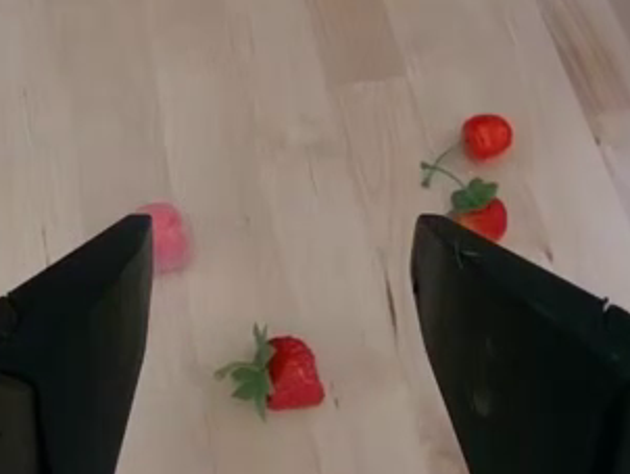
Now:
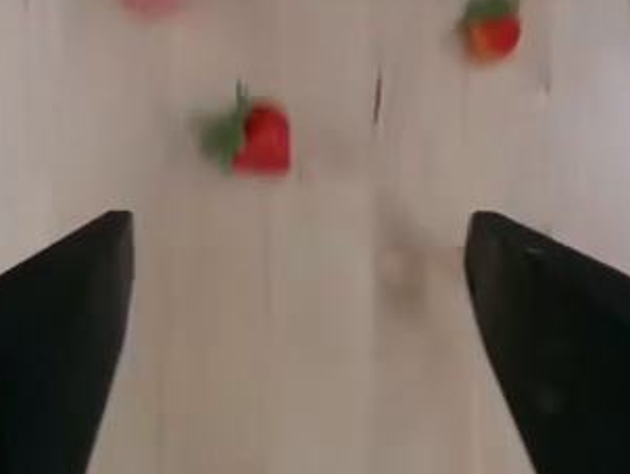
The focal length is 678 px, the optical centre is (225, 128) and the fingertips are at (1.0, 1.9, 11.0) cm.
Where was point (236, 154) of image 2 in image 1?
[268, 395]
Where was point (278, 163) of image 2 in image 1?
[311, 393]
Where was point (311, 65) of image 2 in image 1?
[322, 287]
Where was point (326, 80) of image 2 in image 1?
[341, 296]
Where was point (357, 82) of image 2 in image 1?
[370, 291]
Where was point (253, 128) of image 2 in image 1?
[278, 365]
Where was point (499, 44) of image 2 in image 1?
[489, 227]
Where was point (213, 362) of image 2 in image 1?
out of view
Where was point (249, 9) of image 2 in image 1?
[254, 247]
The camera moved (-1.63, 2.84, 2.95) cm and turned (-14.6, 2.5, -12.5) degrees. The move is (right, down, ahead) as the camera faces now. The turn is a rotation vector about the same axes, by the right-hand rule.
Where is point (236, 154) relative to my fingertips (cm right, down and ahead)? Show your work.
Match in image 1: (268, 395)
Lens distortion: small
Without the rotation = (268, 395) rotated by (14.6, -2.5, 12.5) degrees = (200, 211)
Shift in y = 211 - 154 = 57 px
Pixels from centre = 211 - 128 = 83 px
Depth = (focal length * move down - pixels from centre * move ahead) / shift = (678 * 2.84 - 83 * 2.95) / 57 = (1925.52 - 244.85) / 57 = 1680.67 / 57 = 29.5 cm
Right of the camera = (x - centre x) * depth / focal length = (236 - 225) * 29.5 / 678 = 0.5 cm
Down from the camera = (y - centre y) * depth / focal length = (154 - 128) * 29.5 / 678 = 1.1 cm
From the fingertips = (right, down, depth) - fingertips = (0.5, 1.1, 29.5) - (1.0, 1.9, 11.0) = (-0.5, -0.8, 18.5) cm
Between the fingers? no
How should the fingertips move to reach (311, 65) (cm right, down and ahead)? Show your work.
Match in image 1: (322, 287)
Lens distortion: small
Without the rotation = (322, 287) rotated by (14.6, -2.5, 12.5) degrees = (273, 126)
Shift in y = 126 - 65 = 61 px
Pixels from centre = 126 - 128 = -2 px
Depth = (focal length * move down - pixels from centre * move ahead) / shift = (678 * 2.84 - (-2) * 2.95) / 61 = (1925.52 - (-5.9)) / 61 = 1931.42 / 61 = 31.7 cm
Right of the camera = (x - centre x) * depth / focal length = (311 - 225) * 31.7 / 678 = 4.0 cm
Down from the camera = (y - centre y) * depth / focal length = (65 - 128) * 31.7 / 678 = -2.9 cm
From the fingertips = (right, down, depth) - fingertips = (4.0, -2.9, 31.7) - (1.0, 1.9, 11.0) = (3.0, -4.8, 20.7) cm
Between the fingers? no
